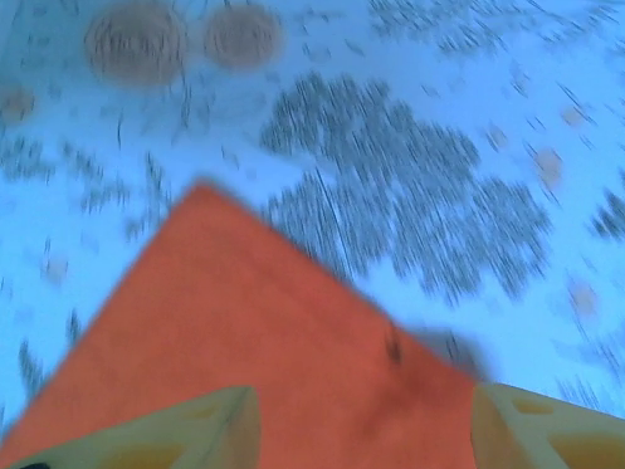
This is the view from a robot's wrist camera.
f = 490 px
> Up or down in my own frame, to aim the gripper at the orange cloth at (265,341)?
Down.
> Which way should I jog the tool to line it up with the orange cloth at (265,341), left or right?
Left.
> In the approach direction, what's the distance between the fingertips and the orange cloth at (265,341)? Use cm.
8.2 centimeters.
